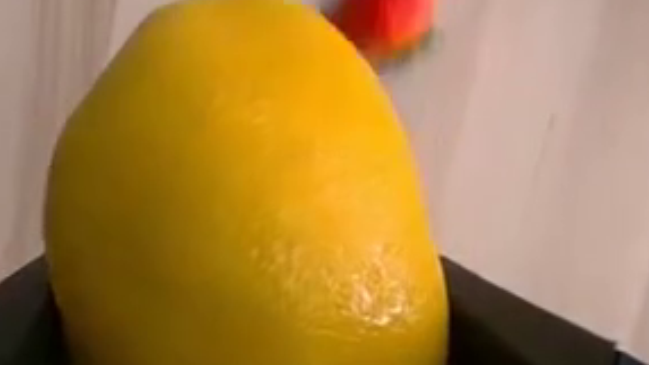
Checking: how far is the spot at (400, 12) from my camera right now in millimetres? Digits only. -> 260
Guess how far the spot at (316, 236) is from the lens. I need it in millimetres. Digits only. -> 77
How much depth separates the spot at (307, 350) from the spot at (464, 146) in millimetres? Digits only. -> 230
Can you tell how far the spot at (116, 168) is from the camera in millimetres? Digits only. -> 79
Judge whether the spot at (44, 279) lies more than 200 millimetres away from the camera. Reply YES or NO. -> NO
